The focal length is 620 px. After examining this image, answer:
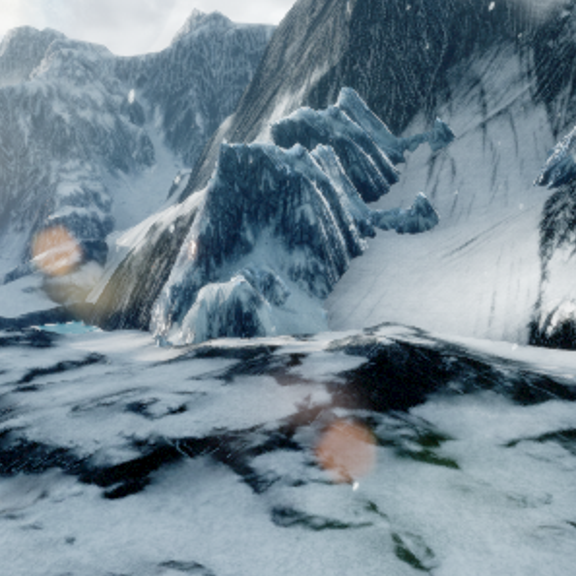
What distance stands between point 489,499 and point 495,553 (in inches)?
51.5

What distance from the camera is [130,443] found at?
8.76m

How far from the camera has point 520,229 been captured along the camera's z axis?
76.2 feet

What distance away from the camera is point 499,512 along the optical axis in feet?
23.3

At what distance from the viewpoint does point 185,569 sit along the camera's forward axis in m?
5.82

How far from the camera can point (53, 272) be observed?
4253 cm

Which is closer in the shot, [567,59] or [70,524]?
[70,524]

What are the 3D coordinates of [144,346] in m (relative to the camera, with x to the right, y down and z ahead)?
(-5.15, 2.11, 21.36)

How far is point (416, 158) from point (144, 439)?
28066mm

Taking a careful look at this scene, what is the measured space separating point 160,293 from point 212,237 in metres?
3.38

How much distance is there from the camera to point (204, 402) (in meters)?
10.4

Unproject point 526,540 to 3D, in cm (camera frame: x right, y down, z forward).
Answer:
(230, 253, 646)

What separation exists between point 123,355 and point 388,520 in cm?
1473

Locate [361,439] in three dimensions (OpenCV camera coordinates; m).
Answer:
(0.98, 2.17, 8.94)

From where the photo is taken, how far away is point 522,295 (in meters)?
19.7

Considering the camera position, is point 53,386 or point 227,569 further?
point 53,386

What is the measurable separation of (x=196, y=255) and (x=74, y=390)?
467 inches

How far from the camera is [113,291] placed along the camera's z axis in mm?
30391

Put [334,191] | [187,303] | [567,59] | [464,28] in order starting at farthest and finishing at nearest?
[464,28]
[567,59]
[334,191]
[187,303]

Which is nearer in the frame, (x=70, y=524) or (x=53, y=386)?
(x=70, y=524)

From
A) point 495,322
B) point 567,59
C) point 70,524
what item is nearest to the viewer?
point 70,524

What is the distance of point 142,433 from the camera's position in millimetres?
9079

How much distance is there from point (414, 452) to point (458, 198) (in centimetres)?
2180
